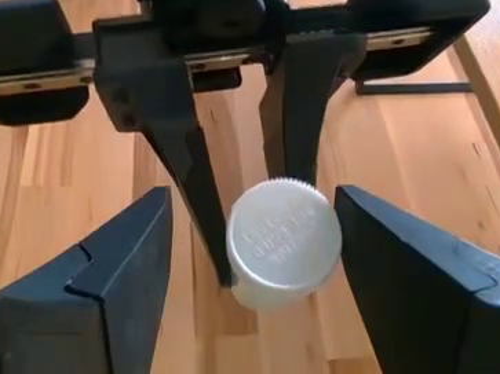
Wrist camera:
### How much space is there between your fingertips and the white cap, in centimetres? Roughly is fine.
It's 1 cm.

